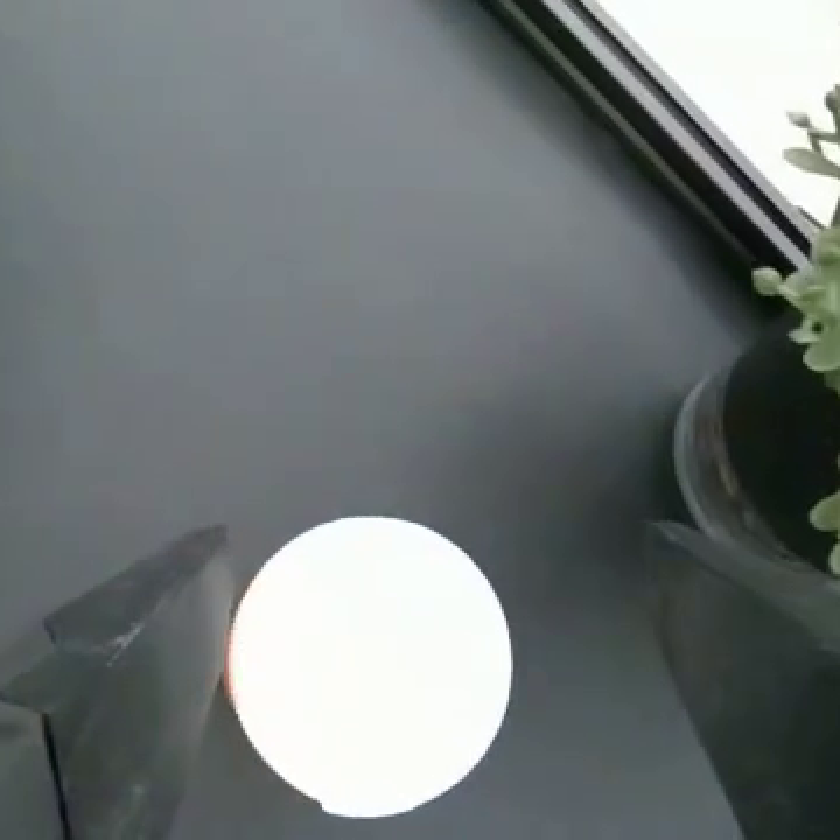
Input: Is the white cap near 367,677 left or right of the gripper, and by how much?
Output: 0.010 m to the left
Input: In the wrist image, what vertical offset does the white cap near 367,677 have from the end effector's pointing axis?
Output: 0.018 m down
